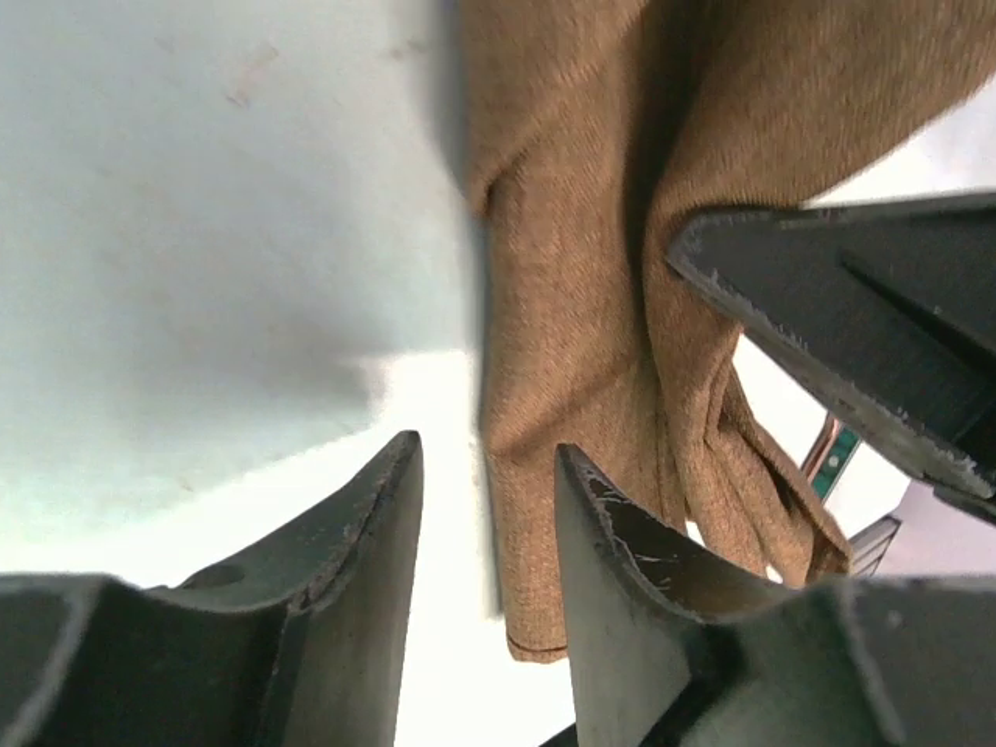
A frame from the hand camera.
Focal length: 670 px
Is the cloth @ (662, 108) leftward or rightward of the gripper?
Right.
